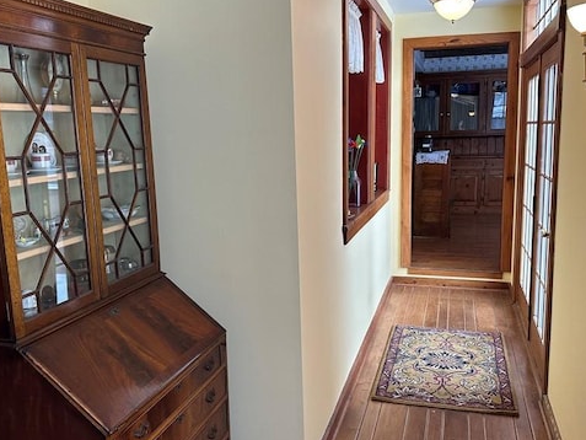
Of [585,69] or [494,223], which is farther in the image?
[494,223]

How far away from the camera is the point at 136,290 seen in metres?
2.19

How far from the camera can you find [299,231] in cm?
226

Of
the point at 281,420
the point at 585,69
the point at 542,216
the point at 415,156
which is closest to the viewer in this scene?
the point at 585,69

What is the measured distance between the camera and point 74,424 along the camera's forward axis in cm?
164

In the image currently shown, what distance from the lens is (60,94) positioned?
1792 millimetres

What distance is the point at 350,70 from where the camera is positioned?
3483 millimetres

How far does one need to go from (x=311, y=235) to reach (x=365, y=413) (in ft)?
4.19

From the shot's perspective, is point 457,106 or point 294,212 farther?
point 457,106

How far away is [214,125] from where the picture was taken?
2.27m

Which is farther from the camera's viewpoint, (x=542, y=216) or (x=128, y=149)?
(x=542, y=216)

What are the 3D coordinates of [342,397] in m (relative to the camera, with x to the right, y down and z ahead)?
(0.27, 0.99, 3.13)

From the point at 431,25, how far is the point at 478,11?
0.40 meters

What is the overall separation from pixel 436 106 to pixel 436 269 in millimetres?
4532

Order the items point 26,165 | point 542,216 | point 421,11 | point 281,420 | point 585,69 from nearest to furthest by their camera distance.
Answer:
1. point 26,165
2. point 585,69
3. point 281,420
4. point 542,216
5. point 421,11

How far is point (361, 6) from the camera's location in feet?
12.6

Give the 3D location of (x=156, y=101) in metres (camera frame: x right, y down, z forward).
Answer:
(-0.56, -0.49, 2.32)

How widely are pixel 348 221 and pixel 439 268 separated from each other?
9.07 feet

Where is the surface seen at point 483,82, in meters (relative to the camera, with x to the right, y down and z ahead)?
(3.06, -2.20, 9.06)

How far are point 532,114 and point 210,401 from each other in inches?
133

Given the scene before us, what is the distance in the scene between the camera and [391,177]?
17.4 ft

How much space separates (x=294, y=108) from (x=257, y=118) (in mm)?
151

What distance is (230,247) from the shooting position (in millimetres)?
2340
